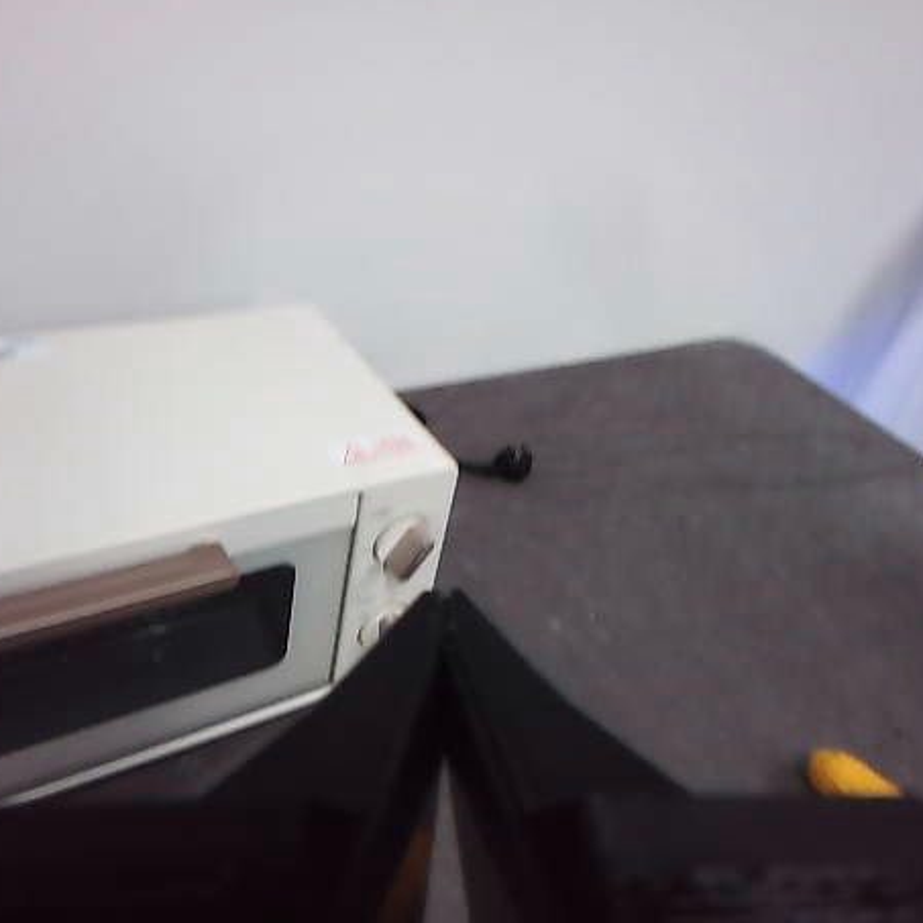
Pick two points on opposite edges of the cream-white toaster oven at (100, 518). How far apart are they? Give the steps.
Actual size ≈ 26.4 cm
Edges: (81, 330), (126, 764)
Size in pixels = √((126 - 81)² + (764 - 330)²) = 436 px
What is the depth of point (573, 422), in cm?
98.3
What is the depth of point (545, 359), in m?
1.075
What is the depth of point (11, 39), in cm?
62.7
